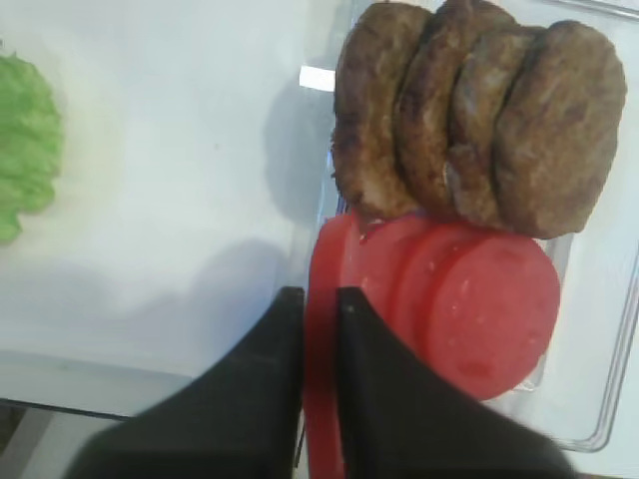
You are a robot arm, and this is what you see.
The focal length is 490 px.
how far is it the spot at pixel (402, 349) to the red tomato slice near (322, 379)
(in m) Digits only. 0.030
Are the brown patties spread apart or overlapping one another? They are overlapping in a row.
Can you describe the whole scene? Seen from above, a row of brown patties sits next to round red slices in a clear container. Something green and leafy lies on a white surface at the left. A red strip and a dark, blurry shape of the gripper extend up from the bottom edge.
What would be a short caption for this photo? Burger ingredients seen from above
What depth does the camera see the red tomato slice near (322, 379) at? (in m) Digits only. 0.110
